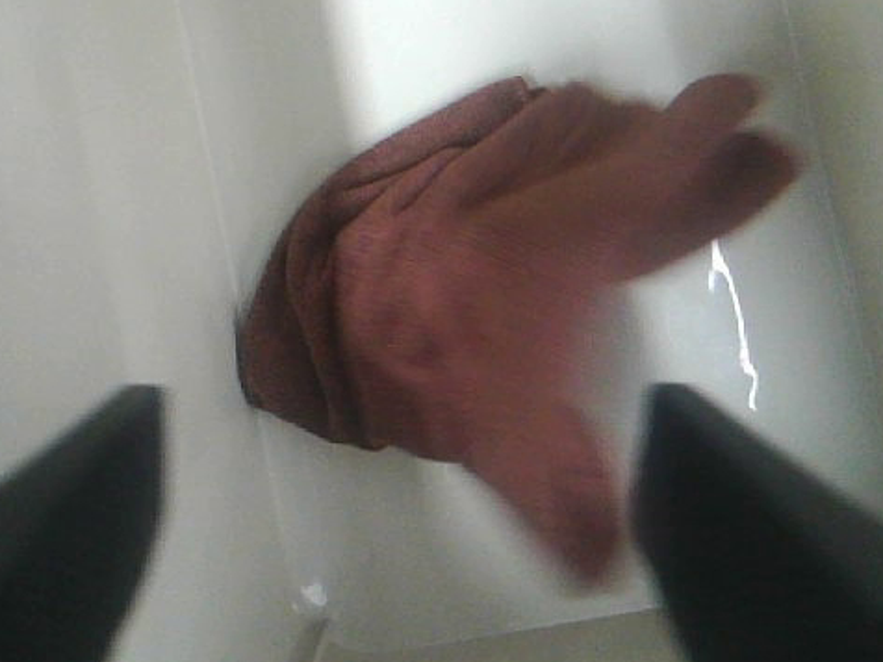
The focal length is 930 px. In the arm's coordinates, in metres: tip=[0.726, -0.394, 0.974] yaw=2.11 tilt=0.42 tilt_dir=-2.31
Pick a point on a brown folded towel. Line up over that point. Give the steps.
Brown folded towel: at (440, 303)
Going straight down, the gripper lands at: (461, 328)
Error right in the image ≈ -0.008 m
Error up in the image ≈ 0.008 m
Image right, in the arm's axes = (cos(yaw), sin(yaw)) = (cos(2.11), sin(2.11)) = (-0.513, 0.858)
Image up, in the arm's axes = (-sin(yaw), cos(yaw)) = (-0.858, -0.513)
Move = error right × image right + error up × image up = -0.008 × (-0.513, 0.858) + 0.008 × (-0.858, -0.513) = (-0.003, -0.011) m
Target = tip + move = (0.726, -0.394) + (-0.003, -0.011) = (0.723, -0.405) m
Length of the move = √((-0.003)² + (-0.011)²) = 0.011 m
Lined up before moving (within 0.02 m)? 0.011 < 0.02, so yes
